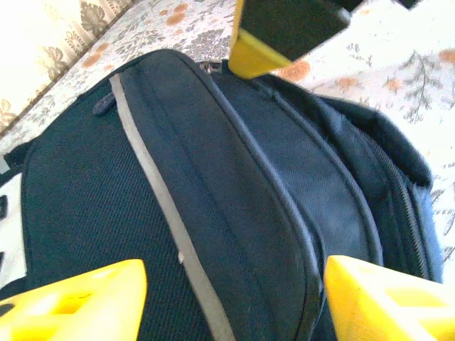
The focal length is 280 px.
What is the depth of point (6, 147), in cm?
44.5
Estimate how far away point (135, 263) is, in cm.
8.8
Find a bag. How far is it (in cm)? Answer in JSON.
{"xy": [226, 180], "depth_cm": 13.9}
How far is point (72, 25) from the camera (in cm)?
55.5
